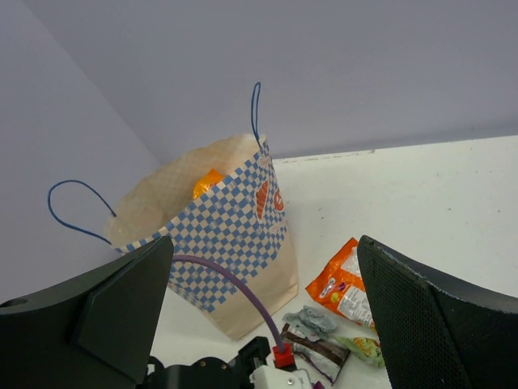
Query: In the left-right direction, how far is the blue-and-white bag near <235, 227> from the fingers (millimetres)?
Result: From here, 49 mm left.
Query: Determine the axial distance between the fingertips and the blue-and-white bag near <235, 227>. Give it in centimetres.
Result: About 21.9 cm.
